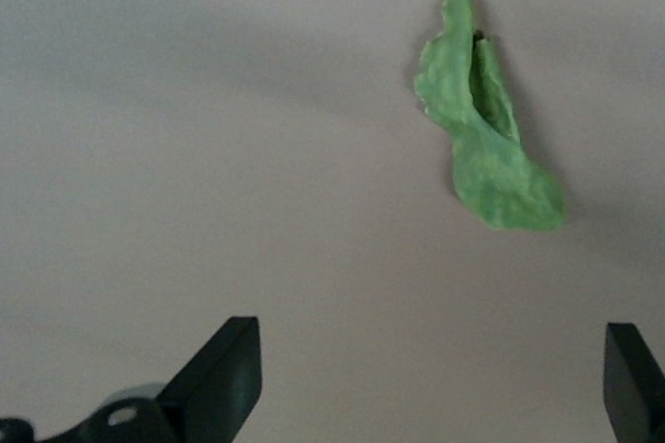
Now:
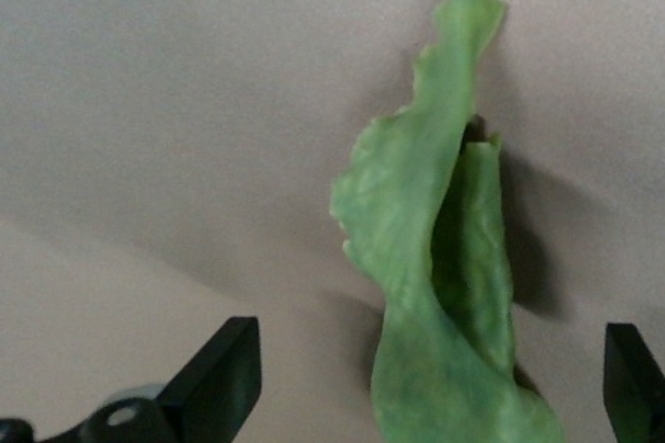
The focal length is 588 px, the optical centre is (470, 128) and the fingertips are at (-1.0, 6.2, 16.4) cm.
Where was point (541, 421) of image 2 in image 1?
[541, 167]
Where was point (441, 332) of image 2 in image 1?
[484, 128]
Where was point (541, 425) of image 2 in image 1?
[542, 169]
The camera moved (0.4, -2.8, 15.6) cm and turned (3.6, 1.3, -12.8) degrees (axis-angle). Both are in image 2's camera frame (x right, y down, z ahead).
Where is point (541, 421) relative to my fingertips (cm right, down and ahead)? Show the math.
Match in image 1: (541, 167)
Lens distortion: small
Corrected for the turn = (541, 167) rotated by (-3.6, -1.3, 12.8) degrees = (513, 217)
Disparity in y = 217 - 421 = -204 px
Pixels from centre = 217 - 128 = 89 px
Depth = (focal length · move down - pixels from centre · move ahead) / disparity = (588 · (-2.8) - 89 · 15.6) / (-204) = (-1646.4 - 1388.4) / (-204) = -3034.8 / (-204) = 14.9 cm
Right of the camera = (x - centre x) · depth / focal length = (541 - 470) · 14.9 / 588 = 1.8 cm
Down from the camera = (y - centre y) · depth / focal length = (421 - 128) · 14.9 / 588 = 7.4 cm
From the fingertips = (right, down, depth) - fingertips = (1.8, 7.4, 14.9) - (-1.0, 6.2, 16.4) = (2.8, 1.2, -1.5) cm
Would the fingertips close on that exact spot? maybe
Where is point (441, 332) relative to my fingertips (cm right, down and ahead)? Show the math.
Match in image 1: (484, 128)
Lens distortion: small
Corrected for the turn = (484, 128) rotated by (-3.6, -1.3, 12.8) degrees = (466, 166)
Disparity in y = 166 - 332 = -166 px
Pixels from centre = 166 - 128 = 38 px
Depth = (focal length · move down - pixels from centre · move ahead) / disparity = (588 · (-2.8) - 38 · 15.6) / (-166) = (-1646.4 - 592.8) / (-166) = -2239.2 / (-166) = 13.5 cm
Right of the camera = (x - centre x) · depth / focal length = (441 - 470) · 13.5 / 588 = -0.7 cm
Down from the camera = (y - centre y) · depth / focal length = (332 - 128) · 13.5 / 588 = 4.7 cm
From the fingertips = (right, down, depth) - fingertips = (-0.7, 4.7, 13.5) - (-1.0, 6.2, 16.4) = (0.3, -1.5, -2.9) cm
Would the fingertips close on that exact spot? maybe
